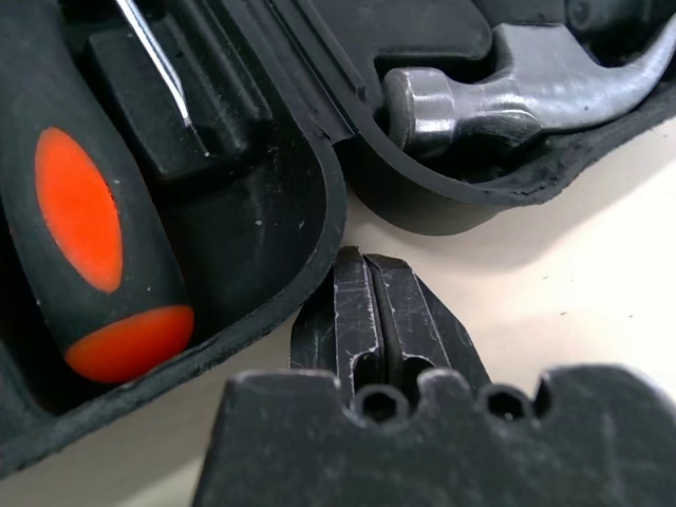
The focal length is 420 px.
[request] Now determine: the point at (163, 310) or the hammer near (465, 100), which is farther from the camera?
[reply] The hammer near (465, 100)
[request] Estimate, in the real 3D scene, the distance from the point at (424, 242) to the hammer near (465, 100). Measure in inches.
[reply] Approximately 1.5 inches
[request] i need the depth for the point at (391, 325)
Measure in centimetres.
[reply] Approximately 6.8 centimetres
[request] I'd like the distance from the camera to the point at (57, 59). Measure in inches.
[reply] Approximately 3.5 inches
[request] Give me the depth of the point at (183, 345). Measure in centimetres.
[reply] Approximately 8.0 centimetres
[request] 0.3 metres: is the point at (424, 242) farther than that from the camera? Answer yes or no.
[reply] No
